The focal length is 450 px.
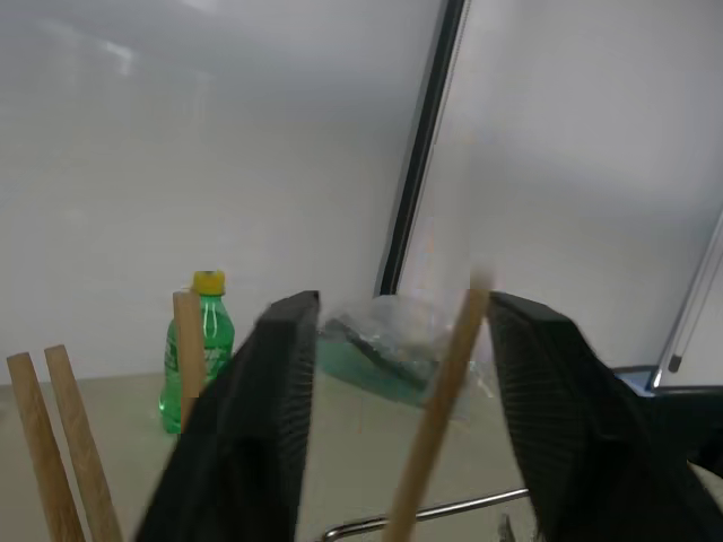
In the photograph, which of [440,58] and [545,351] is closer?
[545,351]

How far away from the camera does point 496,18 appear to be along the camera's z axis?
89.4 centimetres

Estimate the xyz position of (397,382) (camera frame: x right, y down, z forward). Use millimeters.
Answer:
(48, 137, 566)

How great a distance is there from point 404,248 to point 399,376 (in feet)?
1.482

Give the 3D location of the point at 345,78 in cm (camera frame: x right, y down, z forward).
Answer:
(-2.4, -35.3, 81.0)

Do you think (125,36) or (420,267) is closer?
(125,36)

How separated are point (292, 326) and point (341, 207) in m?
0.821

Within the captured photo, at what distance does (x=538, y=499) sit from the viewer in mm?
75

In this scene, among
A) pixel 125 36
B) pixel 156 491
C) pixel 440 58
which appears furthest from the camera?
pixel 440 58

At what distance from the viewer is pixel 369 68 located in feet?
2.730

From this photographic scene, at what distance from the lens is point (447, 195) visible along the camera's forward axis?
0.995 meters

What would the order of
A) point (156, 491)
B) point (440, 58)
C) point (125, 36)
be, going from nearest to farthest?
point (156, 491) → point (125, 36) → point (440, 58)

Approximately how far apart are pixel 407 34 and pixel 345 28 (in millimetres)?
144

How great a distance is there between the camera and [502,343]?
0.297ft

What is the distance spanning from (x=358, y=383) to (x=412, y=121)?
58.5cm

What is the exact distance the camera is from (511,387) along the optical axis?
0.279 feet

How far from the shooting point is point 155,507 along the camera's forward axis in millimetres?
57

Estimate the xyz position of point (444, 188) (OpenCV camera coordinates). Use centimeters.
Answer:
(18.8, -18.6, 98.2)

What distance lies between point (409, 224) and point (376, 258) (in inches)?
3.99

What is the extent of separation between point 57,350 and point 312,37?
0.703 metres

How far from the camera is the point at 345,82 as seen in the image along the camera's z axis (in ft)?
2.668

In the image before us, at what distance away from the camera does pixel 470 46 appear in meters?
0.886
